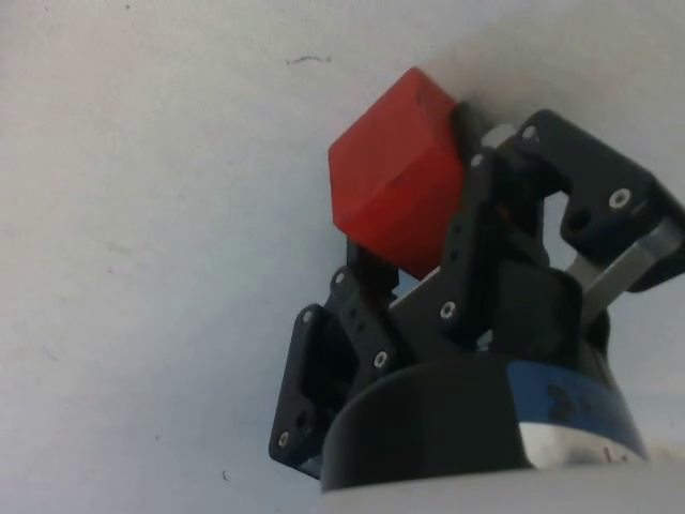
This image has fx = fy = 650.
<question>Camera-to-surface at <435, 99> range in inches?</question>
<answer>9.4 inches</answer>
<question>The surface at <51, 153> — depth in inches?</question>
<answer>10.3 inches</answer>
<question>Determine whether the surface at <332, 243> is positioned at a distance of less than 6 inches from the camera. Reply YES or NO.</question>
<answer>NO</answer>
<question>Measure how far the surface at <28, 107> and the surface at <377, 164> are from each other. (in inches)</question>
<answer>5.2 inches</answer>
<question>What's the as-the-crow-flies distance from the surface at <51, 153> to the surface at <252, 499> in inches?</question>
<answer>13.0 inches</answer>
